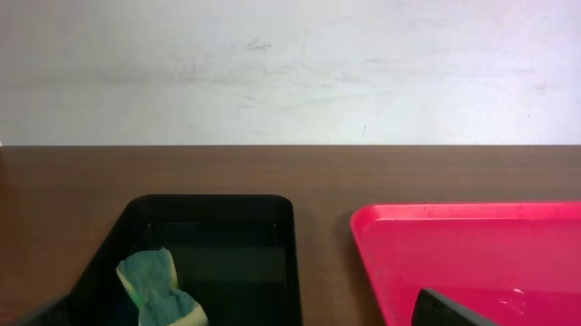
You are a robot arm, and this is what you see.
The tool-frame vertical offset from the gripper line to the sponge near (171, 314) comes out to 13.1 centimeters down.
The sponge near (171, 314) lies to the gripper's left.
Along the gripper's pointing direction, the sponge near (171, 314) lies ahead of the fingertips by 12.2 centimeters.
